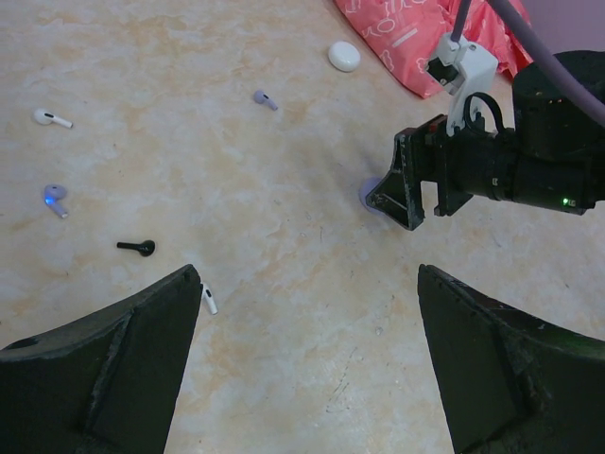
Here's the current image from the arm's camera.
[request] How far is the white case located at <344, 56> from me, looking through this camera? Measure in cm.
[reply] about 53.4 cm
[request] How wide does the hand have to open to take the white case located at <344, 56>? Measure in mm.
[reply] about 48 mm
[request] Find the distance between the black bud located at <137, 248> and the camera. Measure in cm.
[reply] about 33.4 cm
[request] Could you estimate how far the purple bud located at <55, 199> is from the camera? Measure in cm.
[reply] about 33.3 cm
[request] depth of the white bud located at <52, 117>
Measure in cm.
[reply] about 35.9 cm
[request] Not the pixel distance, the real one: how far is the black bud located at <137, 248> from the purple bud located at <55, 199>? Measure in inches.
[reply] about 3.5 in
